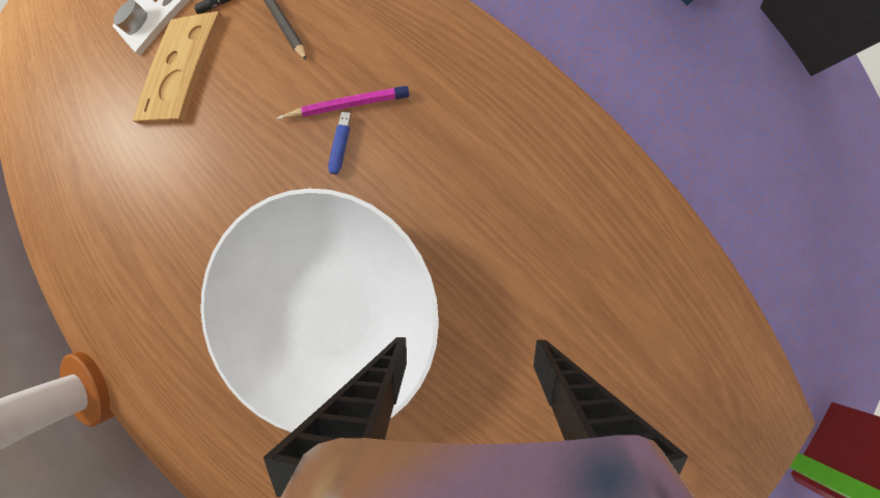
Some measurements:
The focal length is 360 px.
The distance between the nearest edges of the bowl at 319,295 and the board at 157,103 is 15 cm.
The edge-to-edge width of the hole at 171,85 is 4 cm.
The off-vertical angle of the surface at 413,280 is 36 degrees.
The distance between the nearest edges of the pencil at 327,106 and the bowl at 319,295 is 8 cm.
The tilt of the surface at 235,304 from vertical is 42 degrees.
